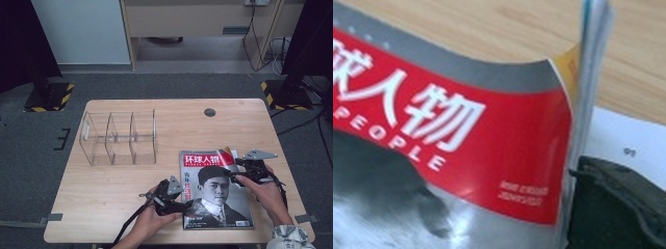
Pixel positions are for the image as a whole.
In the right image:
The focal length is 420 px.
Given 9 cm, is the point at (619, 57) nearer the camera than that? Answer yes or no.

no

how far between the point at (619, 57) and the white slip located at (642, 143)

4.8 cm

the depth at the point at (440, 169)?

16.0 cm

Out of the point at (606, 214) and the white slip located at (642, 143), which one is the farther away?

the white slip located at (642, 143)

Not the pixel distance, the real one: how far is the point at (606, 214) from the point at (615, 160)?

8.3 cm

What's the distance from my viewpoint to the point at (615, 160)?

17.0 cm

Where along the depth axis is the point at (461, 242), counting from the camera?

14.3 cm

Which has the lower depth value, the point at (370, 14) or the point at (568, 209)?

the point at (568, 209)

